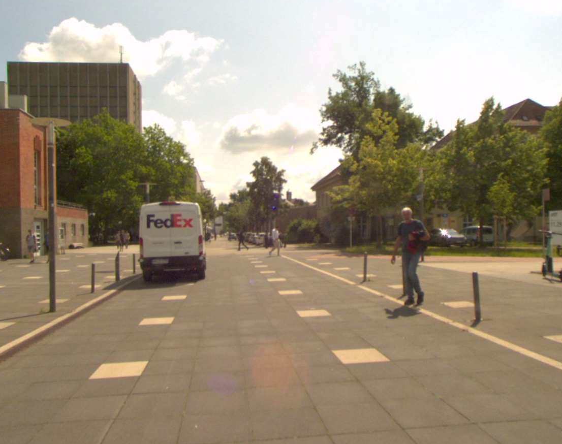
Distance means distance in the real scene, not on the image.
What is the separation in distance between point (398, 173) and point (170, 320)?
23.3 m

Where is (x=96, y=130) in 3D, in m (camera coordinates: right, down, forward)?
(-25.34, -12.40, 62.47)

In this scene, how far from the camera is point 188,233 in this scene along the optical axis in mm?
14332

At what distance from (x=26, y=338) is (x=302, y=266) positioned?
13826 mm

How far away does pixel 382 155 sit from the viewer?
30305mm

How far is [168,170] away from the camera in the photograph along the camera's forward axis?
2666 inches

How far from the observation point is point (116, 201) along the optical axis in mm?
57882

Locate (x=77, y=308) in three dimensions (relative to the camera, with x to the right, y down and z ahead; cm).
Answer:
(-467, 198, 1034)

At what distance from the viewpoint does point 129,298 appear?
463 inches

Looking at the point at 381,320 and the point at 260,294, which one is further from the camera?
the point at 260,294

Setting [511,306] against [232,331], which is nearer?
[232,331]

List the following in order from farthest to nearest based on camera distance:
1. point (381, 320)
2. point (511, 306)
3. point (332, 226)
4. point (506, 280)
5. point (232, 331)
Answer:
point (332, 226) → point (506, 280) → point (511, 306) → point (381, 320) → point (232, 331)

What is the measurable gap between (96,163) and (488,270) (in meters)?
54.1

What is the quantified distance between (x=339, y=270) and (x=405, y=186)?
1252cm

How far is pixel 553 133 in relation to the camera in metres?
47.1

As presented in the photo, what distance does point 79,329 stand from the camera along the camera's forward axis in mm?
8122

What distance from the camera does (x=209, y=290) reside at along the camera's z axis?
12.9 m

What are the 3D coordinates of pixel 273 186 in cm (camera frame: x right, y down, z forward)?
(-103, -360, 4816)

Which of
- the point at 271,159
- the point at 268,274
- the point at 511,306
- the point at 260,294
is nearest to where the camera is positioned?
the point at 511,306

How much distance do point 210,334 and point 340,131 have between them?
44.8 metres

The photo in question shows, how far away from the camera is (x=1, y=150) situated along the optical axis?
27.6 meters

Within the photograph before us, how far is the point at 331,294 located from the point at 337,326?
12.3 ft
